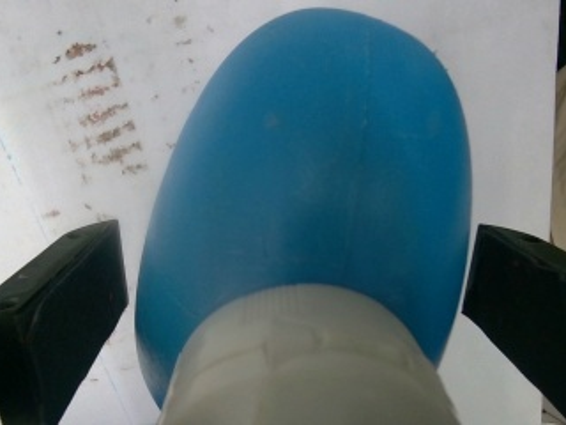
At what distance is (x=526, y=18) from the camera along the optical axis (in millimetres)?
204

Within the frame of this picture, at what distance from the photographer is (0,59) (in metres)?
0.186

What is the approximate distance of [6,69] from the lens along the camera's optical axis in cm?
18.8

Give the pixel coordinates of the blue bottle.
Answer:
[322,186]

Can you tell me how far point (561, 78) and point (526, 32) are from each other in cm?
25.5

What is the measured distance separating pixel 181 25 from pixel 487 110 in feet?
0.557

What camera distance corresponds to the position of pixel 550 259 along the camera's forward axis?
0.080 meters

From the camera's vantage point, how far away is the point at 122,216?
0.220 metres

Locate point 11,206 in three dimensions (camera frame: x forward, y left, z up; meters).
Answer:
(0.212, 0.160, 0.004)

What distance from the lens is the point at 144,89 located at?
198 mm

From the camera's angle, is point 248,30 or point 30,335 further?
point 248,30

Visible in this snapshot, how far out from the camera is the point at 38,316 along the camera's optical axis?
59 millimetres

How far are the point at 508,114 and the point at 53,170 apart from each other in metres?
0.256

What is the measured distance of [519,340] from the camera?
0.085 meters

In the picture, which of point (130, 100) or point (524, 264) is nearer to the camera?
point (524, 264)

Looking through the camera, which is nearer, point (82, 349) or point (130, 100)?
point (82, 349)

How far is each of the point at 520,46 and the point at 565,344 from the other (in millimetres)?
188

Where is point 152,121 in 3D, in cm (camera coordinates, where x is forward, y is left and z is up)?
(20.3, 7.1, 5.0)
